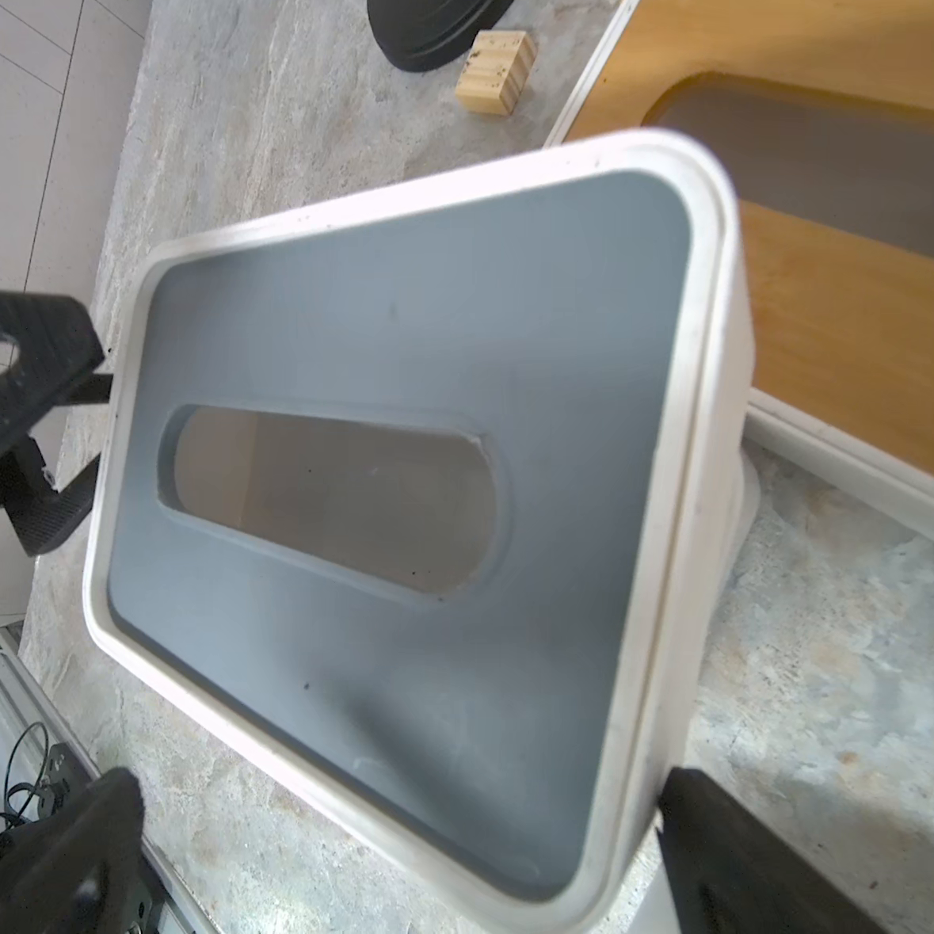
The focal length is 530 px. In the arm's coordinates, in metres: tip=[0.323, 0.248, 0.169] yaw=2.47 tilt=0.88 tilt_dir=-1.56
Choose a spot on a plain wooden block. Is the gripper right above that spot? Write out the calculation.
Plain wooden block: pixel (501, 57)
Going straight down, the gripper lands at: (414, 787)
Error right in the picture ≈ -0.038 m (as if seen from straight overhead; perspective puts the point's pixel right of the landing spot)
Error up in the picture ≈ 0.280 m
Picture right, in the arm's axes = (cos(yaw), sin(yaw)) = (cos(2.47), sin(2.47)) = (-0.783, 0.622)
Picture up, in the arm's axes = (-sin(yaw), cos(yaw)) = (-0.622, -0.783)
Move = error right × picture right + error up × picture up = -0.038 × (-0.783, 0.622) + 0.280 × (-0.622, -0.783) = (-0.144, -0.243) m
New position = tip + move = (0.323, 0.248) + (-0.144, -0.243) = (0.179, 0.005) m
Distance to move = √((-0.144)² + (-0.243)²) = 0.282 m
Lined up (within 0.02 m)? 0.282 ≥ 0.02, so no
